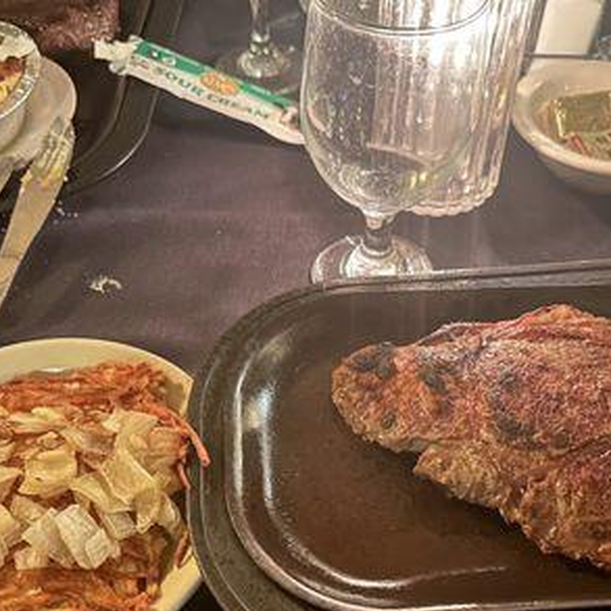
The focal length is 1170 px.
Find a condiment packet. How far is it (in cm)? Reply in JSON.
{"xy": [203, 86], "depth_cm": 73.1}
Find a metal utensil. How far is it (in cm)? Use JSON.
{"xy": [17, 238], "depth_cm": 64.2}
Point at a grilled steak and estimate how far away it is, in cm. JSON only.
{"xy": [601, 441], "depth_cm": 50.8}
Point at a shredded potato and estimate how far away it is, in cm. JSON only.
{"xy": [21, 526], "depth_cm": 49.4}
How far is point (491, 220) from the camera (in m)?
0.69
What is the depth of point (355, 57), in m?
0.55
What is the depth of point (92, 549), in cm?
48.1
